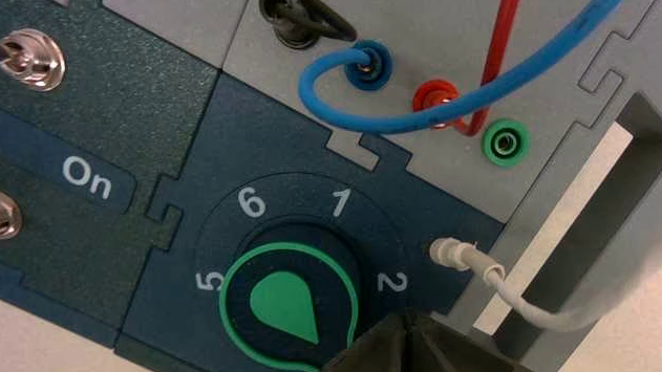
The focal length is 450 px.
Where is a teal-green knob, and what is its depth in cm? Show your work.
Position in the image: (291, 307)
Edge pixels: (289, 225), (289, 370)
Apparent size = 370 - 225 = 145 px
Real size ≈ 4.4 cm
Depth = focal length * real size / apparent size = 450 * 4.4 / 145 = 13.7 cm
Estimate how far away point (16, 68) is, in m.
0.125
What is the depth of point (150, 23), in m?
0.127
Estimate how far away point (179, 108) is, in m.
0.134
